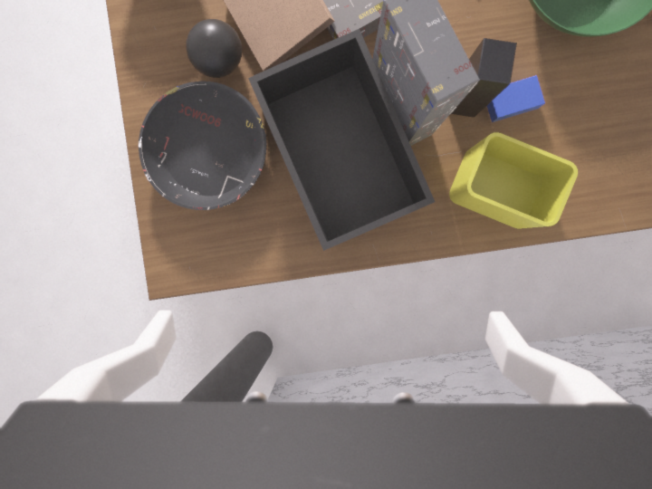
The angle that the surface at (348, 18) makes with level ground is 0°.
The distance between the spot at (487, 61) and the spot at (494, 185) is 6 inches.
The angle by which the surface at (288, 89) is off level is 90°.
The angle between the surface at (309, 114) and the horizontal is 0°.
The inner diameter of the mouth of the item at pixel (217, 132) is 5 inches.
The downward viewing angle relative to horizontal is 89°.
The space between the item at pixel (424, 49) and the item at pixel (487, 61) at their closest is 1 inch.
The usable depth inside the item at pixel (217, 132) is 1 inch.
